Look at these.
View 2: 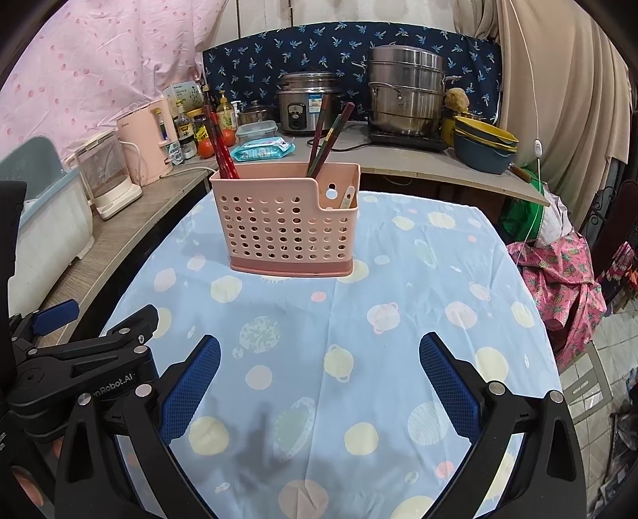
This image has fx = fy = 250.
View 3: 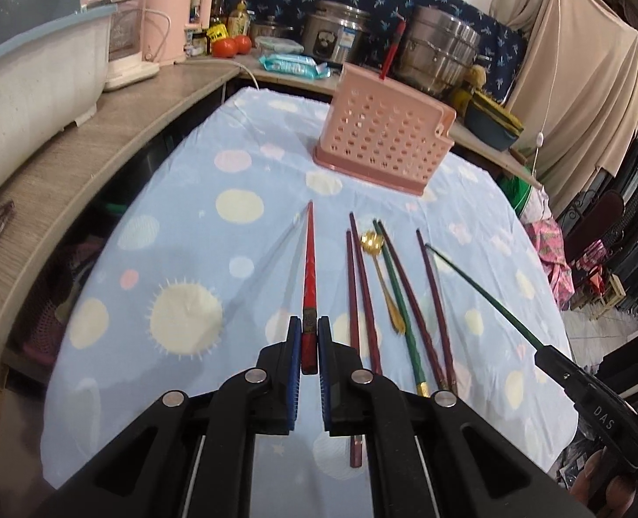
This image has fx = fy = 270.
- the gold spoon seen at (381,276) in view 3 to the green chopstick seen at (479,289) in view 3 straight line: 150 mm
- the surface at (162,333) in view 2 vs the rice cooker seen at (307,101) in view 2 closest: The surface at (162,333) in view 2
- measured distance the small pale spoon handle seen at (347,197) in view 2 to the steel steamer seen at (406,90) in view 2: 576 mm
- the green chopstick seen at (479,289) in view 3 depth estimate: 307 mm
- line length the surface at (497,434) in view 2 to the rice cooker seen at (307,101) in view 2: 954 mm
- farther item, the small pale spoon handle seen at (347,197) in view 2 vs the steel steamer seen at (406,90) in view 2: The steel steamer
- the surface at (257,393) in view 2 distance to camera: 234 mm
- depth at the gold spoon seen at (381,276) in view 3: 279 mm
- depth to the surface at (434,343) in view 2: 88 mm
